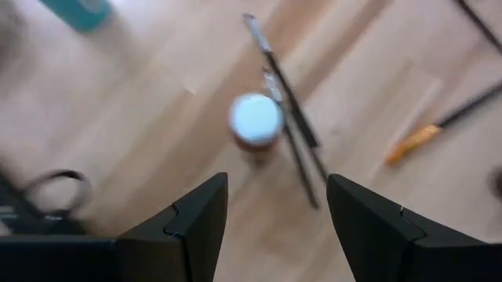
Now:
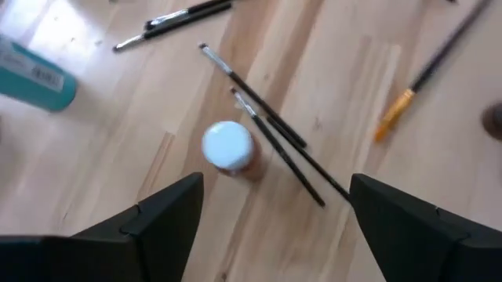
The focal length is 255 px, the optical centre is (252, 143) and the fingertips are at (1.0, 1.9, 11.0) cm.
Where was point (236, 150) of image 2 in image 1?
[264, 126]
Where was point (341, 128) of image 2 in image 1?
[357, 140]
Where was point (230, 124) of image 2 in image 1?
[267, 99]
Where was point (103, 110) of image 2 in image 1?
[131, 48]
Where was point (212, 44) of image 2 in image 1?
[258, 17]
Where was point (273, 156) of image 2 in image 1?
[283, 146]
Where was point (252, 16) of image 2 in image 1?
[307, 3]
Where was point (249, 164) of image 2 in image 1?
[267, 143]
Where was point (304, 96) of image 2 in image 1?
[332, 98]
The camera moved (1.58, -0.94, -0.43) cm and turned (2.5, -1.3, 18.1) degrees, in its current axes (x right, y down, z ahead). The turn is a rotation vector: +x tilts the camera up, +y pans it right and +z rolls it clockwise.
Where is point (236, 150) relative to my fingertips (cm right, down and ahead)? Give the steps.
In image 1: (264, 126)
Lens distortion: small
Without the rotation = (264, 126) rotated by (-2.5, 1.3, -18.1) degrees = (266, 133)
Parallax in x = 266 - 236 = 30 px
Pixels from centre = 266 - 252 = 14 px
Depth = (focal length · move right - pixels from centre · move ahead) / parallax = (255 · 1.58 - 14 · (-0.43)) / 30 = (402.9 - (-6.02)) / 30 = 408.92 / 30 = 13.6 cm
Right of the camera = (x - centre x) · depth / focal length = (236 - 252) · 13.6 / 255 = -0.9 cm
Down from the camera = (y - centre y) · depth / focal length = (150 - 143) · 13.6 / 255 = 0.4 cm
Offset = (right, down, depth) - fingertips = (-0.9, 0.4, 13.6) - (1.0, 1.9, 11.0) = (-1.9, -1.5, 2.6) cm
Between the fingers? no
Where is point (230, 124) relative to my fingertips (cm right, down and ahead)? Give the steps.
In image 1: (267, 99)
Lens distortion: small
Without the rotation = (267, 99) rotated by (-2.5, 1.3, -18.1) degrees = (260, 107)
Parallax in x = 260 - 230 = 30 px
Pixels from centre = 260 - 252 = 8 px
Depth = (focal length · move right - pixels from centre · move ahead) / parallax = (255 · 1.58 - 8 · (-0.43)) / 30 = (402.9 - (-3.44)) / 30 = 406.34 / 30 = 13.5 cm
Right of the camera = (x - centre x) · depth / focal length = (230 - 252) · 13.5 / 255 = -1.2 cm
Down from the camera = (y - centre y) · depth / focal length = (124 - 143) · 13.5 / 255 = -1.0 cm
Offset = (right, down, depth) - fingertips = (-1.2, -1.0, 13.5) - (1.0, 1.9, 11.0) = (-2.2, -2.9, 2.5) cm
Between the fingers? no
